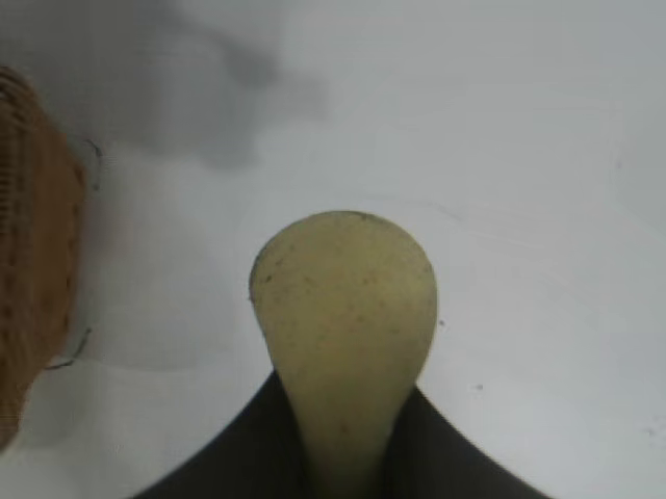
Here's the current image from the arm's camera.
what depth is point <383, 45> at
310 millimetres
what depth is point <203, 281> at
316 millimetres
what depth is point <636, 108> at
305 millimetres
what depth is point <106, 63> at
319 millimetres
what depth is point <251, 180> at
314 millimetres
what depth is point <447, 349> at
310 millimetres
